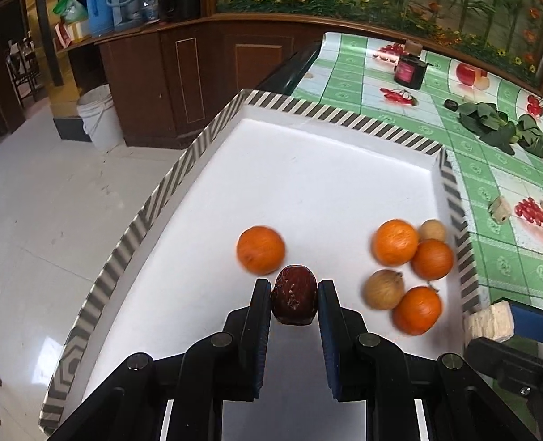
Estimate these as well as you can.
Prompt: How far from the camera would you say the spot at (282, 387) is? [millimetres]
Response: It's roughly 135 millimetres from the lens.

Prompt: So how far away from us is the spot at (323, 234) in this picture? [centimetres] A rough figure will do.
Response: That's 20 centimetres.

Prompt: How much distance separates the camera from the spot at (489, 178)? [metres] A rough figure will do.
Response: Looks like 0.27 metres.

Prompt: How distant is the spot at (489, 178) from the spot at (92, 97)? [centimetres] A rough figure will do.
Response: 200 centimetres

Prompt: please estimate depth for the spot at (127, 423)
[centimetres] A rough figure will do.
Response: It's about 4 centimetres away.

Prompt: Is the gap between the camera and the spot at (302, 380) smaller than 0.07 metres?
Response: no

